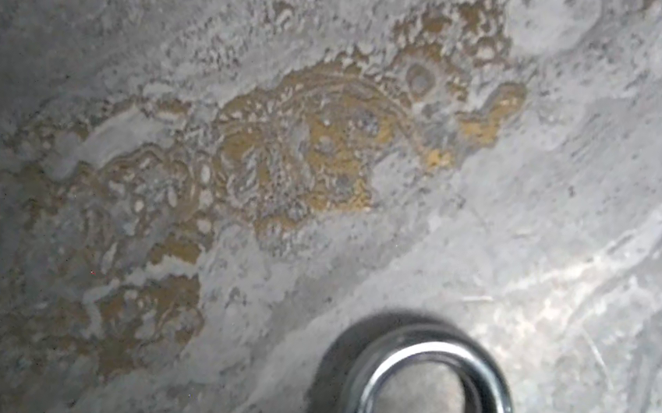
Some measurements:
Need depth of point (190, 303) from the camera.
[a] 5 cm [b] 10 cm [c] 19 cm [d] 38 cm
b
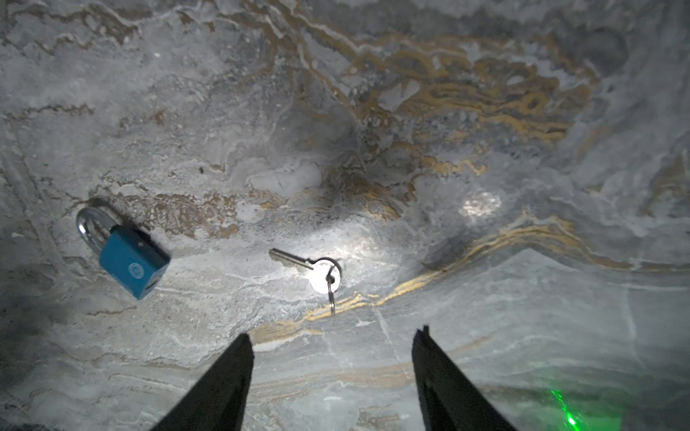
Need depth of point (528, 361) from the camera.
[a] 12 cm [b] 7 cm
a
